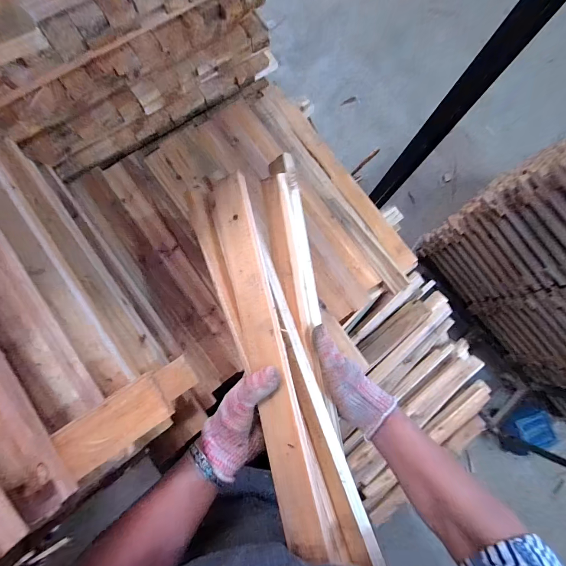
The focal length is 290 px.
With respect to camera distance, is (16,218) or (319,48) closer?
(16,218)

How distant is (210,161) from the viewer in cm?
60.8

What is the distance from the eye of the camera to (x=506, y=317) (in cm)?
175.1

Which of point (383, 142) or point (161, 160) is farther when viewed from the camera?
point (383, 142)

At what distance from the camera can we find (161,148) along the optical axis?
61.2 cm

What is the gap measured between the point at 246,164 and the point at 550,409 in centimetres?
258.7

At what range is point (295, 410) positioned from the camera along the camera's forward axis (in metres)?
0.320

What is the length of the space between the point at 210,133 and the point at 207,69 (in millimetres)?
112

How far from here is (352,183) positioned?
0.615 metres

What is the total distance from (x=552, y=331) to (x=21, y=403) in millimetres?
2061

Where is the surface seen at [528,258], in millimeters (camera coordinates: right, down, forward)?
(1150, -112, 1360)

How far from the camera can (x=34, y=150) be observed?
50.7 cm

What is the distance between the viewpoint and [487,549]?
28.7cm

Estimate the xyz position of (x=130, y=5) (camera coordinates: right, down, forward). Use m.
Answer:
(-0.219, -0.397, 0.417)

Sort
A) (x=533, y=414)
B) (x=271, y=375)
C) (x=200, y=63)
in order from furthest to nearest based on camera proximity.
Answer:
(x=533, y=414), (x=200, y=63), (x=271, y=375)

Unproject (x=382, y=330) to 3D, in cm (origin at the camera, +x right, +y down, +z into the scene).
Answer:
(27.9, 13.1, 81.2)

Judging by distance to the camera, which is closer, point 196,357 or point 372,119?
point 196,357

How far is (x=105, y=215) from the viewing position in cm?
57.6

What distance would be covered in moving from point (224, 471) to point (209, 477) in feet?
0.054

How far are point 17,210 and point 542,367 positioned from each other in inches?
95.17

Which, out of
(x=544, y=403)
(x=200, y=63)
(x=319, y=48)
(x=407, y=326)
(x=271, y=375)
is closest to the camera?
(x=271, y=375)

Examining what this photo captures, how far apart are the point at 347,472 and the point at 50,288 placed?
410 mm

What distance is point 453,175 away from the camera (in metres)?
2.212
